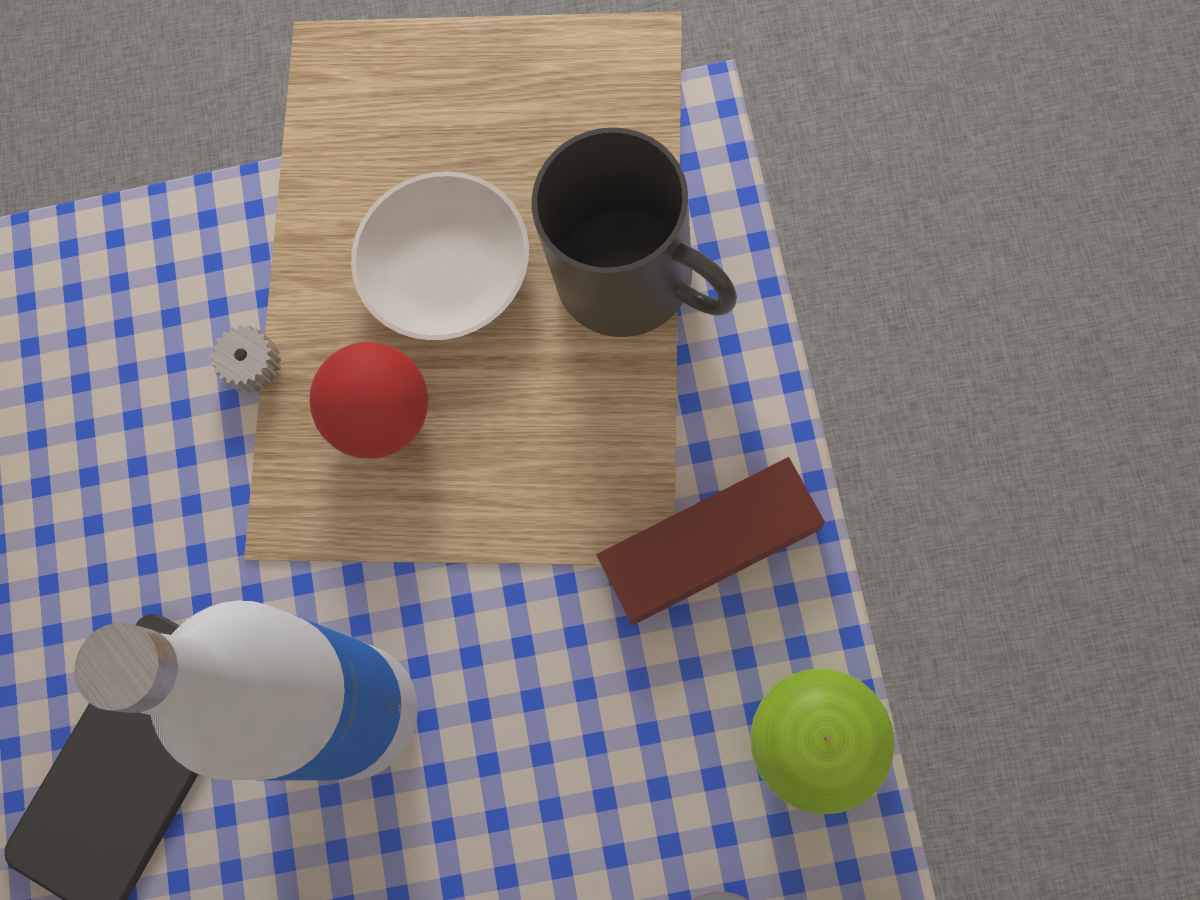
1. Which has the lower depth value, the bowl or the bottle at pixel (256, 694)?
The bottle.
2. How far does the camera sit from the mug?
80 cm.
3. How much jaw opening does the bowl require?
11 cm.
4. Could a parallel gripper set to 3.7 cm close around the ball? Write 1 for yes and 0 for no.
0
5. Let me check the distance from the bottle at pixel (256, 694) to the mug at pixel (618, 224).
39 cm.
